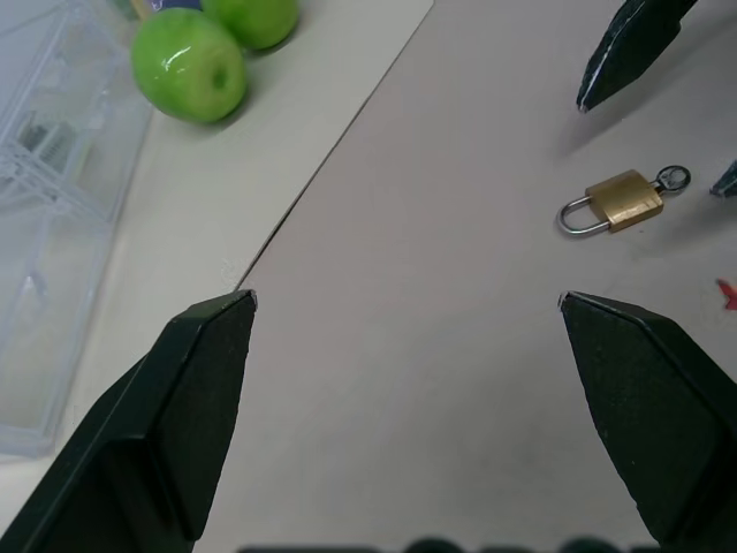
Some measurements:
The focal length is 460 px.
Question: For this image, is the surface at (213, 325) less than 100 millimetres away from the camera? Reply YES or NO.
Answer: YES

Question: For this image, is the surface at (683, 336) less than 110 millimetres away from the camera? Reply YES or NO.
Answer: YES

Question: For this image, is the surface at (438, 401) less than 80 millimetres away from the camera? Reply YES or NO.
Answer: NO

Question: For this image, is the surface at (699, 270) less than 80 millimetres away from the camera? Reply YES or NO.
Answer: NO

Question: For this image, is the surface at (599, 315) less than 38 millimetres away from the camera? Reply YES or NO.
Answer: NO

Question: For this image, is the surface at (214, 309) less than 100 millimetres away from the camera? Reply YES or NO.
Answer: YES

